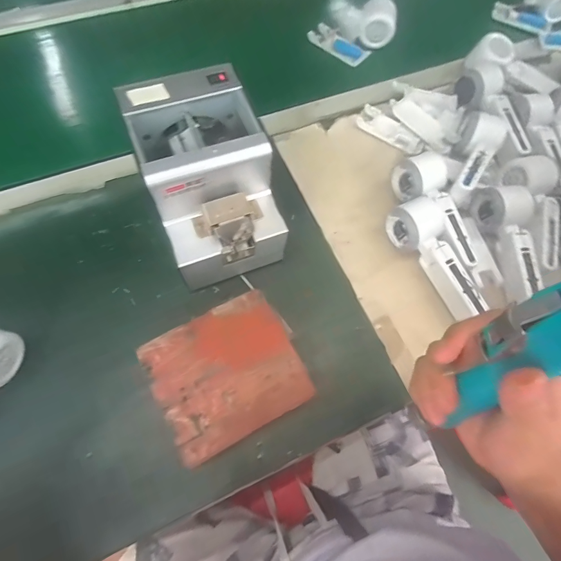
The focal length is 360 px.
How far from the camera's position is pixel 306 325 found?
43.9cm

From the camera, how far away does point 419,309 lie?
1.449 feet

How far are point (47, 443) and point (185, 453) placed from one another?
17.2 centimetres

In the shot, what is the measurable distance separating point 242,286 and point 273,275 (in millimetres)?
42

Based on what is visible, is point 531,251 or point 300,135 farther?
point 300,135

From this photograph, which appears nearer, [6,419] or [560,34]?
[6,419]

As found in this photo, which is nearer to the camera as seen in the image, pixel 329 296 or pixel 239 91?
pixel 239 91

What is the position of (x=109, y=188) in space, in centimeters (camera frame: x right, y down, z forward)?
(-22.3, -11.9, 46.7)

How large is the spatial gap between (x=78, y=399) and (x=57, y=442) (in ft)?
0.154

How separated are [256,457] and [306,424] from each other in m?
0.064

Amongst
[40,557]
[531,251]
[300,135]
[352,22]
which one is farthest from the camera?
[352,22]

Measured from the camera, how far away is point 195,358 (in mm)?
372

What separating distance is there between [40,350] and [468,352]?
42.4 centimetres

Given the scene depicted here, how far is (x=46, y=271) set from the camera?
0.430 metres

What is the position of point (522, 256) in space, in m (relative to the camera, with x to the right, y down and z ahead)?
(0.296, -0.030, 0.440)

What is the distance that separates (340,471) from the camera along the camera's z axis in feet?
1.782

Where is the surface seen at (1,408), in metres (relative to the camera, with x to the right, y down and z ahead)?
(-0.284, 0.130, 0.366)

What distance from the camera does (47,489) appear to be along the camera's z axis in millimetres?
372

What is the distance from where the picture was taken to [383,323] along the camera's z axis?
1.439ft

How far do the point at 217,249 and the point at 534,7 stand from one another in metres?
0.767

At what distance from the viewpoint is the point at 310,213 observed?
0.484 m

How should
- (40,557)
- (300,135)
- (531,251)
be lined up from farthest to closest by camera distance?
1. (300,135)
2. (531,251)
3. (40,557)

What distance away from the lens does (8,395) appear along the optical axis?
14.64 inches
